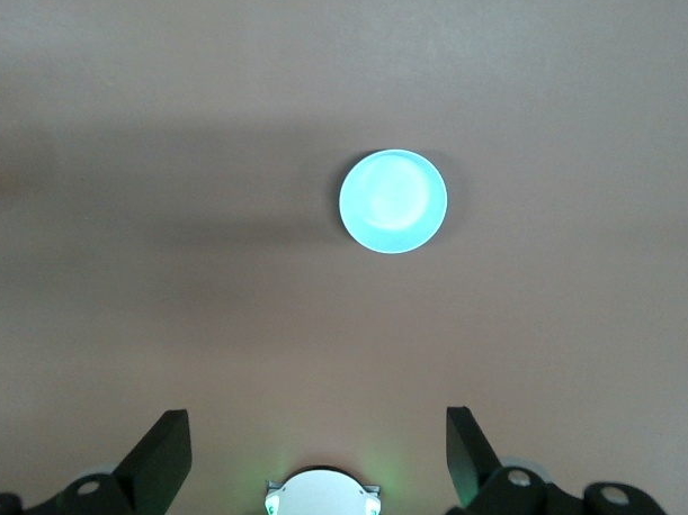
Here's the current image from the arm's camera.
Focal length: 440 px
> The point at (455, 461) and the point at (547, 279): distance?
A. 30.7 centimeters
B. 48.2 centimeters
B
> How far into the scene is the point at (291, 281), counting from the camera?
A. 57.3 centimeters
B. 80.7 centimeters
A
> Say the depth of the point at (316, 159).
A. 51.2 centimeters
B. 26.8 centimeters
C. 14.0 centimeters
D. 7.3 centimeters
A
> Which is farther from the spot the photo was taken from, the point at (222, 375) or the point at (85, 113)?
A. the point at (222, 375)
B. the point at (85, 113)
A
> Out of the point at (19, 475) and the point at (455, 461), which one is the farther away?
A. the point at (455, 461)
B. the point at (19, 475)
B
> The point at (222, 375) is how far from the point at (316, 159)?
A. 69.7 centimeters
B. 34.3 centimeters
B
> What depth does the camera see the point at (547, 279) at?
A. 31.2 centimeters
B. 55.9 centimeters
B
